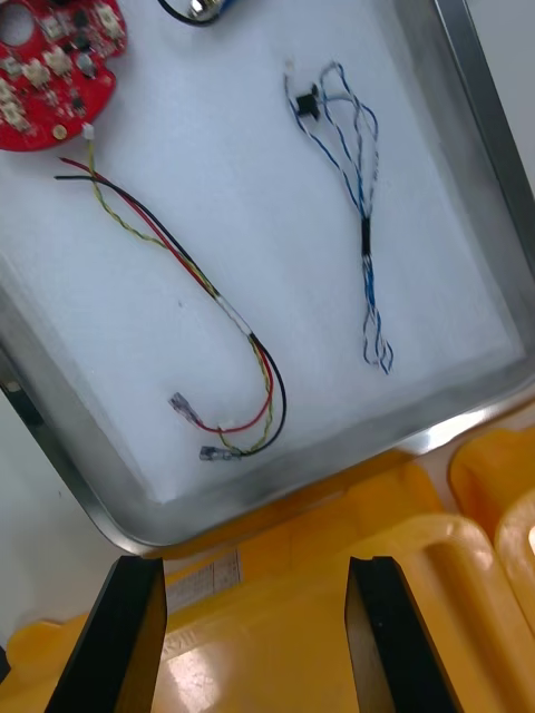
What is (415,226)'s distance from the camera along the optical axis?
21.7 centimetres

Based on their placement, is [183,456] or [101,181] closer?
[101,181]

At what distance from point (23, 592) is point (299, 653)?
182 mm

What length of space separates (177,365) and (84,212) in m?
0.090

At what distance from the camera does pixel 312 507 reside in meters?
0.255

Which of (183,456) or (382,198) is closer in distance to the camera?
(382,198)

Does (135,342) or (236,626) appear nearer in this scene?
(236,626)

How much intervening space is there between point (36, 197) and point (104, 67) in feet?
0.226

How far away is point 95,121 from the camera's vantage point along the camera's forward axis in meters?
0.206

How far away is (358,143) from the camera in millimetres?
208

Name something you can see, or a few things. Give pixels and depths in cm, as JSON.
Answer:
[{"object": "board", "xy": [55, 61], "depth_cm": 18.5}]

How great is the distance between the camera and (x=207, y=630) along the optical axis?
7.93 inches

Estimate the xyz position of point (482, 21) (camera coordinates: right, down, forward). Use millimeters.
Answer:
(103, -153, 200)

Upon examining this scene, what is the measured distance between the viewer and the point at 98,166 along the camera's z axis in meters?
0.211

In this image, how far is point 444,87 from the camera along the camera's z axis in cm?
19.3

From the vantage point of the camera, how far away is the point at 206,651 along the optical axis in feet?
0.935

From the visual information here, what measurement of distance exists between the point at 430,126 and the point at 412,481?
18.3cm

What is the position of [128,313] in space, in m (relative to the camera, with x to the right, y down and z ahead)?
(-0.067, -0.022, 0.229)
